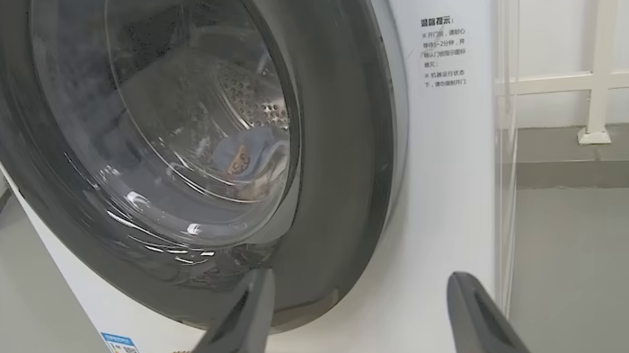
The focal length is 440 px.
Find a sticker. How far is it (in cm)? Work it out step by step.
Position in the image: (441, 33)
Edge pixels: (444, 16), (444, 87)
Apparent span = 87 - 16 = 71 px
Actual span: about 4.5 cm
Depth = focal length * actual span / apparent span = 440 * 4.5 / 71 = 27.9 cm
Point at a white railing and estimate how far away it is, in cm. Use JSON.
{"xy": [601, 80], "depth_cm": 94.8}
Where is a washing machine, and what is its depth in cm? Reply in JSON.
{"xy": [165, 105], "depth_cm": 50.8}
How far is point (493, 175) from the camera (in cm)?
32.6
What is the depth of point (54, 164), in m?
0.47
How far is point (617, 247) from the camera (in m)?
0.81
